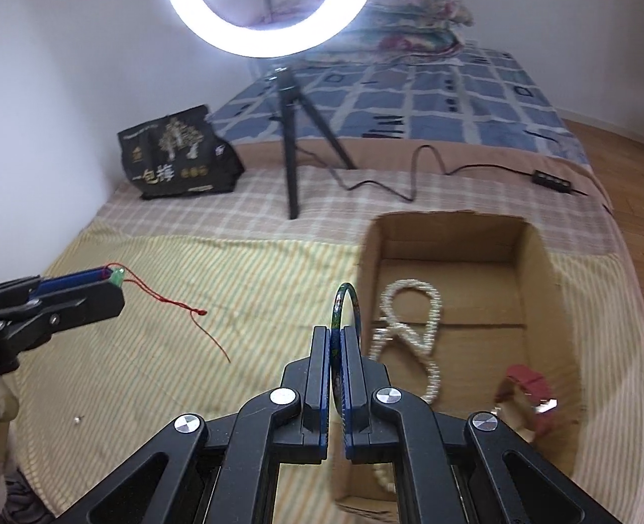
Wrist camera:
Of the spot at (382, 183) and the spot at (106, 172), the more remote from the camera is the spot at (106, 172).
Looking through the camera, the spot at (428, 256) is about 12.4 inches away.
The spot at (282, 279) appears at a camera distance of 13.7 inches.
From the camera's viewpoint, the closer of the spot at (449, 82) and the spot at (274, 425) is the spot at (274, 425).
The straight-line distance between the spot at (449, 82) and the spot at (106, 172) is 36.7 inches.
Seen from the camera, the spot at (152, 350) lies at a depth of 12.5 inches.
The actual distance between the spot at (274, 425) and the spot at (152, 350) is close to 12.4 inches.
